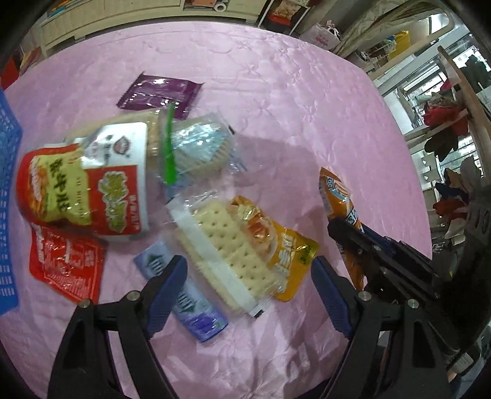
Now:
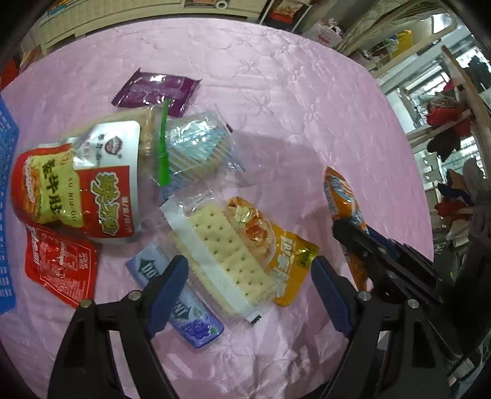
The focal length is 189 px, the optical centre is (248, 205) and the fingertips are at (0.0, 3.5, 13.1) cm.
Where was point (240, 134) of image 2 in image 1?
[242, 136]
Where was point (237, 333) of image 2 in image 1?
[240, 327]
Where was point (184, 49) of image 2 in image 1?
[186, 53]
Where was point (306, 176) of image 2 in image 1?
[305, 176]
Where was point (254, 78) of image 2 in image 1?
[254, 81]
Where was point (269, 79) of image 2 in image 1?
[269, 82]
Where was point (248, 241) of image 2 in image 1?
[251, 238]
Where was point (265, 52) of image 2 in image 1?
[265, 55]
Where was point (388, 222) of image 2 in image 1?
[385, 220]
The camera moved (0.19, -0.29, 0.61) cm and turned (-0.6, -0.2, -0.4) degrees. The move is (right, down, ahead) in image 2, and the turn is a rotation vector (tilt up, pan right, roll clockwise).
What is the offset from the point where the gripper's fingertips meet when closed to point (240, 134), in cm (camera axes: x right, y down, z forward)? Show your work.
In image 1: (242, 136)
Lens distortion: small
Without the rotation = (242, 136) rotated by (0.6, 0.2, 0.4) degrees = (243, 134)
Shift in x = 243 - 240 = 3 px, too small to triangulate
Depth by eye ≈ 14.1 cm
Right of the camera ≈ -0.6 cm
Down from the camera ≈ -5.6 cm
Offset = (right, down, depth) - fingertips = (-0.6, -5.6, 14.1) - (0.0, 3.5, 13.1) = (-0.6, -9.1, 1.0) cm
Between the fingers? no
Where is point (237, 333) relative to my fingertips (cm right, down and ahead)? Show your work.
In image 1: (240, 327)
Lens distortion: too large to triangulate
Depth by eye ≈ 11.4 cm
Right of the camera ≈ -0.8 cm
Down from the camera ≈ 9.3 cm
Offset = (right, down, depth) - fingertips = (-0.8, 9.3, 11.4) - (0.0, 3.5, 13.1) = (-0.8, 5.8, -1.7) cm
Between the fingers? no
